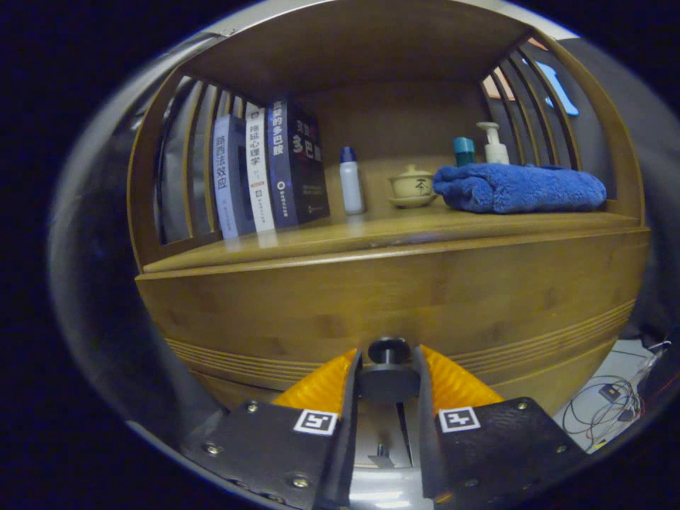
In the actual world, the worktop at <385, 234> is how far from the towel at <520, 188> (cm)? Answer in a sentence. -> Going straight from the worktop at <385, 234> to the towel at <520, 188> covers 12.6 cm.
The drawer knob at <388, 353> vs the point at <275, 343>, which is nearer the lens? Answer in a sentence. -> Of the drawer knob at <388, 353> and the point at <275, 343>, the camera is closer to the drawer knob at <388, 353>.
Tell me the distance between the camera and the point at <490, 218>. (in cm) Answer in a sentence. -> The photo places the point at <490, 218> at a depth of 14.1 cm.
